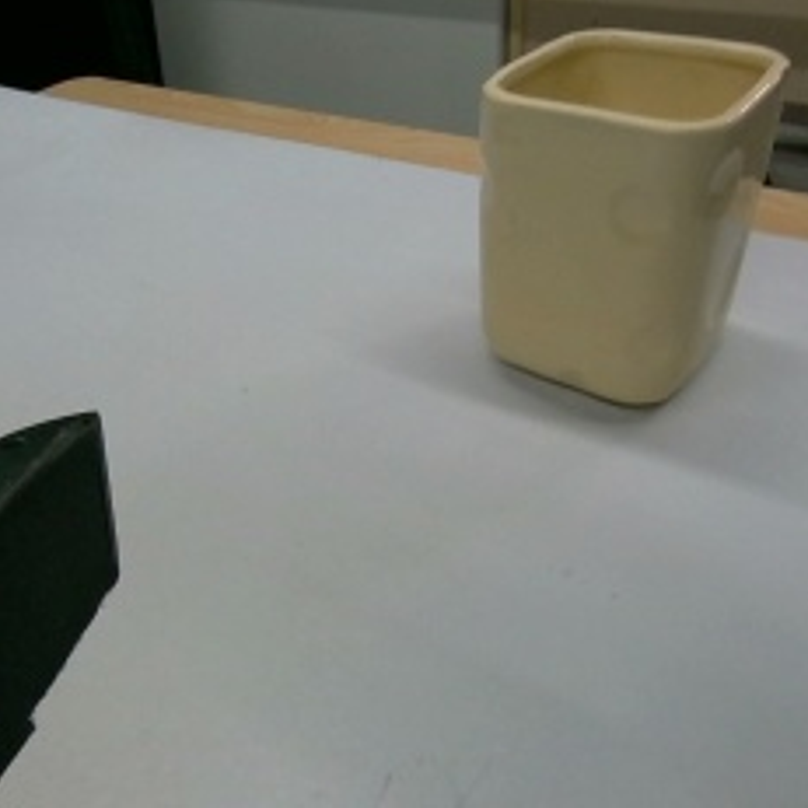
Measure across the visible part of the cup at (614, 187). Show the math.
Real size ≈ 13.0 cm
Edges: (575, 384), (646, 31)
Apparent size = sqrt((646 - 575)^2 + (384 - 31)^2) = 360 px
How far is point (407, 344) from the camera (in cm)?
32.4
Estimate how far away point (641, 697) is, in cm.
19.7
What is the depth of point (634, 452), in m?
0.266
